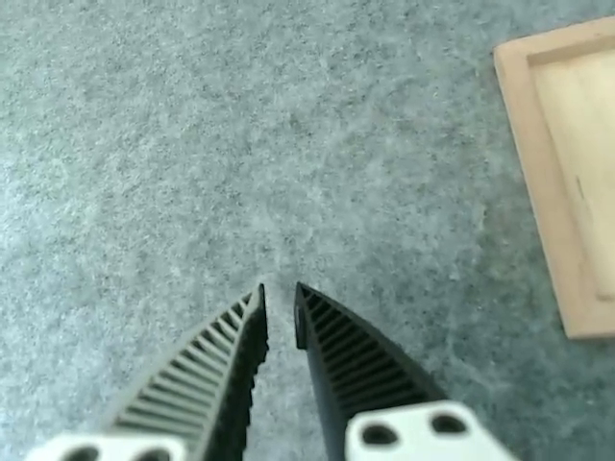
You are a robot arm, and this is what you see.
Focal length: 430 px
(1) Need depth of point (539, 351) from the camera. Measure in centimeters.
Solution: About 13.6 cm from the camera.
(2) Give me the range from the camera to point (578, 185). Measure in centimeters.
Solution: Depth: 14.8 cm.
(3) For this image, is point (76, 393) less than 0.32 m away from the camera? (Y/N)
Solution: Y
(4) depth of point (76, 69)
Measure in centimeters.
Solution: The camera is 24.7 cm from point (76, 69).
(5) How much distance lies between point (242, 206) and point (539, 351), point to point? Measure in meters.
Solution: Around 0.122 m.
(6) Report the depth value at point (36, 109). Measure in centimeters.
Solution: Its depth is about 24.5 cm.
